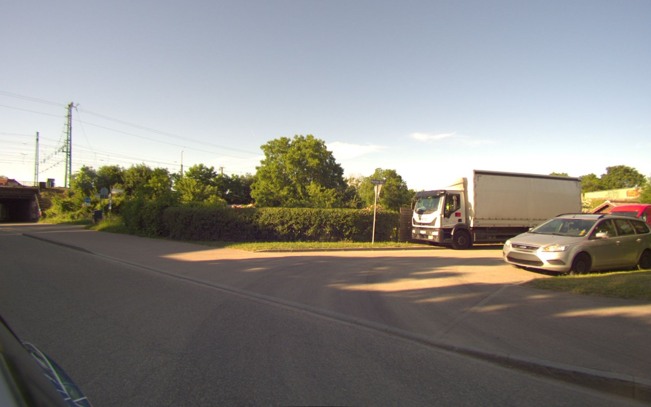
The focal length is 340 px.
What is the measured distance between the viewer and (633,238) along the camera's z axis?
8.49 m

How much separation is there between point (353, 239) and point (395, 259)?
506 centimetres

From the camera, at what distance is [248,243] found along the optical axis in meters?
16.7

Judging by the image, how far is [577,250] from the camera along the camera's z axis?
305 inches

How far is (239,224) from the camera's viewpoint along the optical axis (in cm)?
1638

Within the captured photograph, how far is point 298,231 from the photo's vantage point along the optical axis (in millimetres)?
16224

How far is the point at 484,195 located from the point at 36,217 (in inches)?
2636

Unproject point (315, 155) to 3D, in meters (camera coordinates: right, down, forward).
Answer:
(-0.77, -7.17, 53.02)

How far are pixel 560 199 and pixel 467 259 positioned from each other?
969 centimetres

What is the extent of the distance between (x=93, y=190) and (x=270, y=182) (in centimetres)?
3407

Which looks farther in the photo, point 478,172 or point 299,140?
point 299,140

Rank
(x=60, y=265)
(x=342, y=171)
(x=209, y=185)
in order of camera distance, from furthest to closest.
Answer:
(x=209, y=185)
(x=342, y=171)
(x=60, y=265)

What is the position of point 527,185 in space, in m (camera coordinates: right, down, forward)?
(10.18, -0.79, 16.66)

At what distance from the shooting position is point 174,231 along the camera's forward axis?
59.2ft

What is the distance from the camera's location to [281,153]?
53914 millimetres

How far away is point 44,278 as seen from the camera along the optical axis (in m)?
8.15

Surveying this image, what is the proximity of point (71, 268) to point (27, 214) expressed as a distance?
6843 cm

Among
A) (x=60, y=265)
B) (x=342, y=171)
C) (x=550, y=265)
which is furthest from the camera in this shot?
(x=342, y=171)

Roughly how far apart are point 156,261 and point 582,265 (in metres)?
12.2

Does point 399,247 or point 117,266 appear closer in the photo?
point 117,266

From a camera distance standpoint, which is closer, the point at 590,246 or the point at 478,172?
the point at 590,246

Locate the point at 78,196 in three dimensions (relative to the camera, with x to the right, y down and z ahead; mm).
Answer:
(-41372, -916, 57862)

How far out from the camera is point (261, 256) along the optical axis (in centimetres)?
1231
